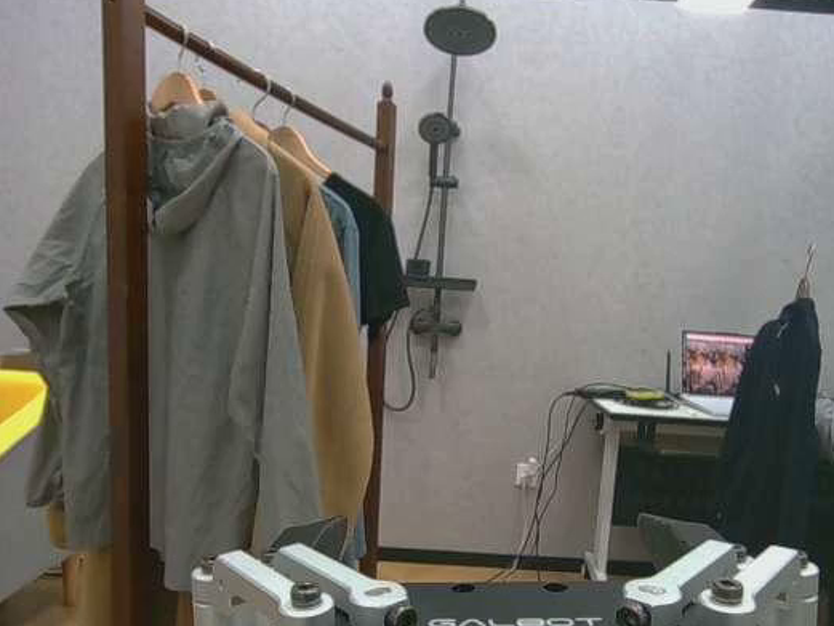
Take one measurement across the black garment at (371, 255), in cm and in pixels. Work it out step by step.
Actual size ≈ 24.0 cm
Opposite edges: (354, 186), (388, 319)
Size in pixels = √((388 − 354)² + (319 − 186)²) = 137 px
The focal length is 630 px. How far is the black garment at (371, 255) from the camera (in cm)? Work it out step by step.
Depth = focal length × actual size / size in pixels = 630 × 24.0 / 137 = 110.4 cm
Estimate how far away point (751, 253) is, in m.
2.41
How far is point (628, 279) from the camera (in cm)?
241.4
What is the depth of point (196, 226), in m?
0.86
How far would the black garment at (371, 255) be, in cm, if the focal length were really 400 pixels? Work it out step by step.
Depth = focal length × actual size / size in pixels = 400 × 24.0 / 137 = 70.1 cm
